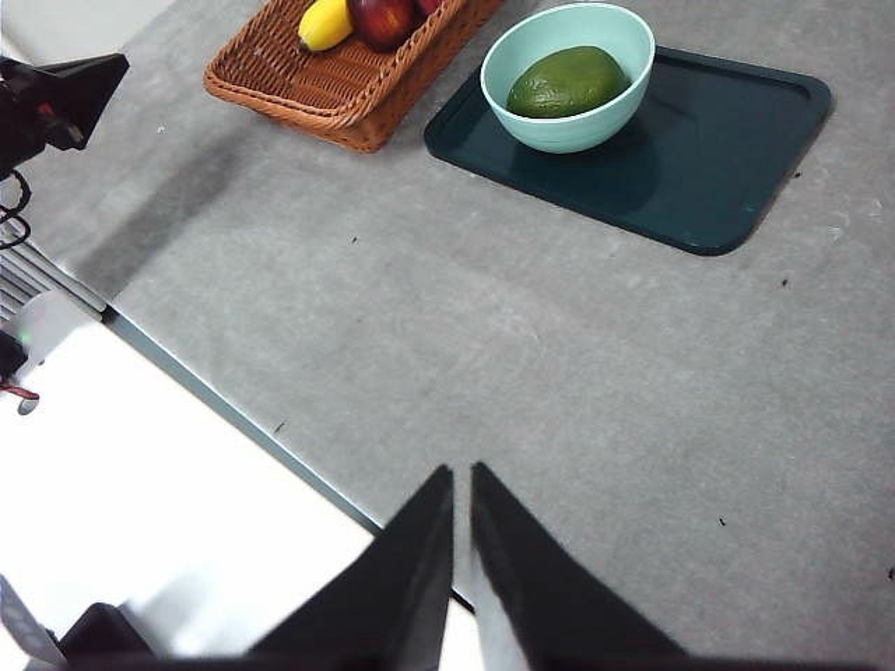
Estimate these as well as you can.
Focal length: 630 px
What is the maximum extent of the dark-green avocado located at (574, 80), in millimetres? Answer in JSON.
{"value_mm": 79}
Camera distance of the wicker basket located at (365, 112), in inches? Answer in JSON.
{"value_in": 18.6}
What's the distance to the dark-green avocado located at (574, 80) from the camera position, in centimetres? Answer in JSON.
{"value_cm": 43.1}
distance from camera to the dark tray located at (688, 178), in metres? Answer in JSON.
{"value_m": 0.428}
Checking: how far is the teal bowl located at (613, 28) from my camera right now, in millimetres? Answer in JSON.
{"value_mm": 449}
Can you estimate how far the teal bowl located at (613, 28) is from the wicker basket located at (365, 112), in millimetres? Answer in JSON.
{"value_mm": 187}
